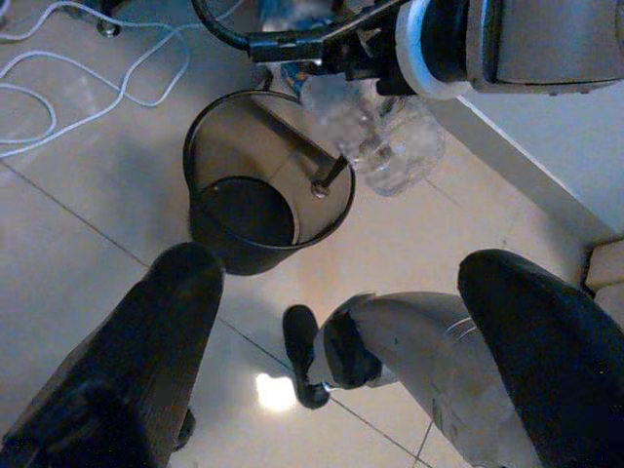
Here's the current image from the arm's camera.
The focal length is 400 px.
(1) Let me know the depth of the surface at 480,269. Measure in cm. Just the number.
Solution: 9.6
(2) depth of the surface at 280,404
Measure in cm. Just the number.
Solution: 67.3
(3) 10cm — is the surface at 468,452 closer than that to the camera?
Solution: nope
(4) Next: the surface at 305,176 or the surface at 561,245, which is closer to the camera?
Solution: surface at 305,176
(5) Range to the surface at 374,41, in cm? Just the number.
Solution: 22.1
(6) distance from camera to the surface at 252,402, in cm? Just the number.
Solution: 66.3
